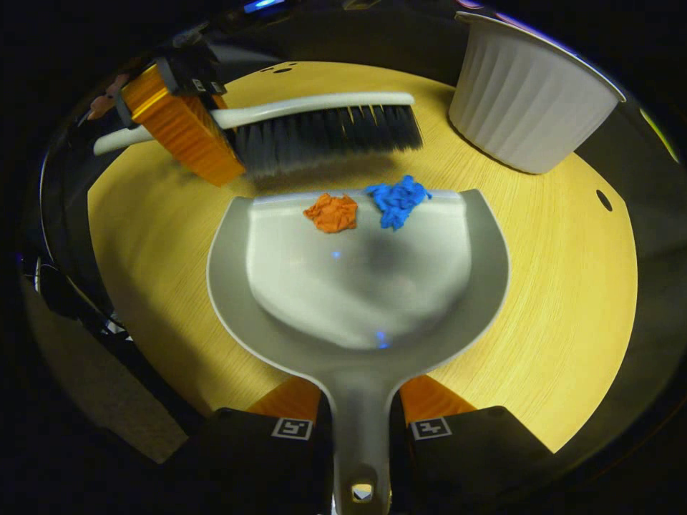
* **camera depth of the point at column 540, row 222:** 18.8cm
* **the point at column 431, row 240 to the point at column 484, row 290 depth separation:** 3.6cm
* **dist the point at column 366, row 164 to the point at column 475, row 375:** 25.4cm
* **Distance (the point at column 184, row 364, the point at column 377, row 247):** 21.8cm
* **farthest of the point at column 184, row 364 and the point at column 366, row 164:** the point at column 366, row 164
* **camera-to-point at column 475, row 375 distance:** 13.9cm
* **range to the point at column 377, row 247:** 17.0cm
